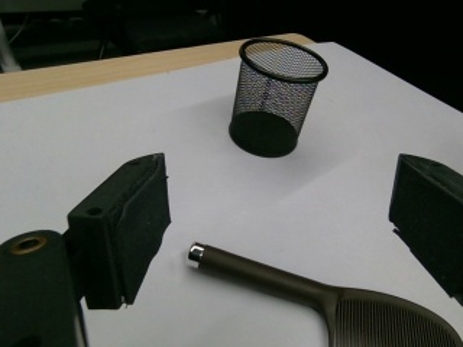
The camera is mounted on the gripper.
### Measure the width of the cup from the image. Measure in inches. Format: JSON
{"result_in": 3.0}

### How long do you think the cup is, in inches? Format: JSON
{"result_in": 5.0}

